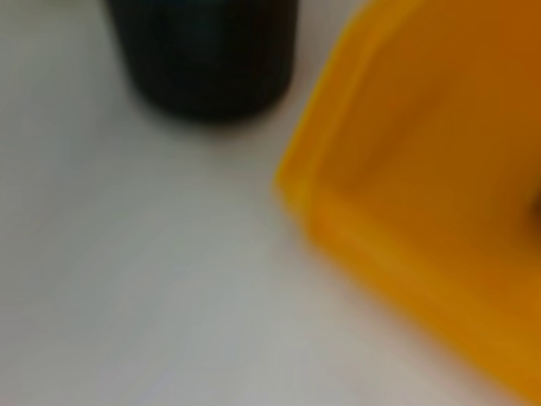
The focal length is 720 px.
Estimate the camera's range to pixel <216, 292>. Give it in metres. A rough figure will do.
0.29 metres
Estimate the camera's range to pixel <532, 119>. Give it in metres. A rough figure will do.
0.32 metres
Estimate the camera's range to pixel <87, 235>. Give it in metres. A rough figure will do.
0.29 metres
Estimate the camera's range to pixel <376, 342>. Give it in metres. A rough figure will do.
0.28 metres
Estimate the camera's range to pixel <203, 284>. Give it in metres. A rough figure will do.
0.29 metres
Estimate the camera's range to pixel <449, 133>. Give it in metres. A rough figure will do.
0.32 metres
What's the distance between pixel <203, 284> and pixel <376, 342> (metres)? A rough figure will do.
0.07 metres
